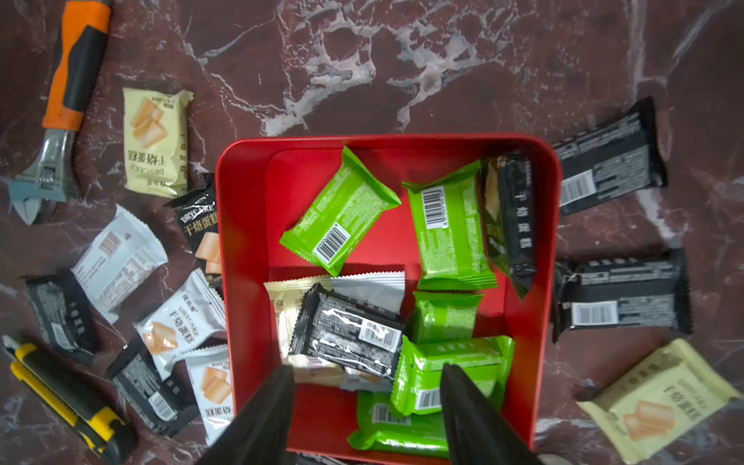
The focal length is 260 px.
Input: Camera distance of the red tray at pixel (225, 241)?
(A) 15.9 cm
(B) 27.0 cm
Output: (A) 15.9 cm
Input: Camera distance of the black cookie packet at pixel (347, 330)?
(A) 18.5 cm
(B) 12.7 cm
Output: (A) 18.5 cm
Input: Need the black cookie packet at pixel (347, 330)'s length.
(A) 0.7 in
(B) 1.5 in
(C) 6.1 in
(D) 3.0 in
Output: (D) 3.0 in
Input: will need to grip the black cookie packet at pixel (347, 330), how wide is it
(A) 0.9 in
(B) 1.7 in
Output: (B) 1.7 in
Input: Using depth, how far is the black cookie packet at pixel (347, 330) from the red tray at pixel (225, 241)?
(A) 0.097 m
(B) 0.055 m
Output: (A) 0.097 m
